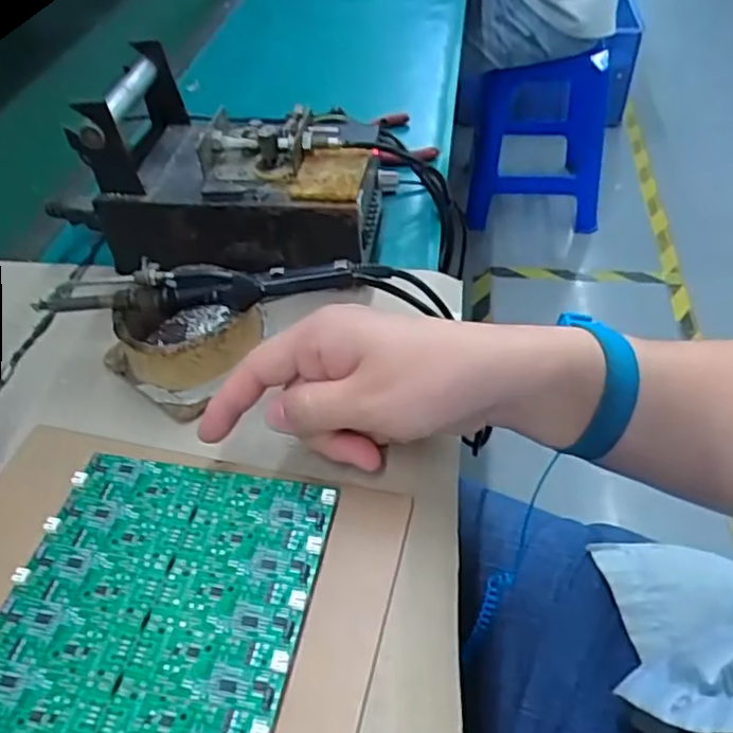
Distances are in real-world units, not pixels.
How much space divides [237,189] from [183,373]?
5.06 inches

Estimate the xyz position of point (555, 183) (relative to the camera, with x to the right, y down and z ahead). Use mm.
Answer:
(476, -460, 1715)

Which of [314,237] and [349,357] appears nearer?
[349,357]

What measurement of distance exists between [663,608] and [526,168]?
6.318 ft

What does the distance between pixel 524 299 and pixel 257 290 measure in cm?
135.7

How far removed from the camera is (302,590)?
1.014 ft

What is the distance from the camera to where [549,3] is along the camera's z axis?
1.43 m

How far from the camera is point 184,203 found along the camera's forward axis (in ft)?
1.45

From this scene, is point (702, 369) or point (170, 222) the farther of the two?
point (170, 222)

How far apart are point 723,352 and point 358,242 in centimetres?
22.6

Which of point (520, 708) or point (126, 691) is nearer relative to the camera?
point (126, 691)

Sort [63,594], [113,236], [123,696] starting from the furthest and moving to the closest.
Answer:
[113,236] → [63,594] → [123,696]

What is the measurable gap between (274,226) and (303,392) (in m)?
0.16

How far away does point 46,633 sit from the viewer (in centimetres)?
30.1

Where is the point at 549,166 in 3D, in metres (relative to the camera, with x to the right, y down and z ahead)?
(0.602, -0.658, 2.246)

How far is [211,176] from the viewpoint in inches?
18.08

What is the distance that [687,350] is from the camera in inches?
14.15

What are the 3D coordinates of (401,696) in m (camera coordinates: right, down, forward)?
(0.015, 0.140, 0.288)

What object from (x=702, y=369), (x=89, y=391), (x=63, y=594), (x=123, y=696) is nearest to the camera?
(x=123, y=696)

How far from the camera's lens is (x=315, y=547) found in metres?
0.32

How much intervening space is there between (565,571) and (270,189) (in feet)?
1.12

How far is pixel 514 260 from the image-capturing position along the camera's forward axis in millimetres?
2034

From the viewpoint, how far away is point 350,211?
427 mm
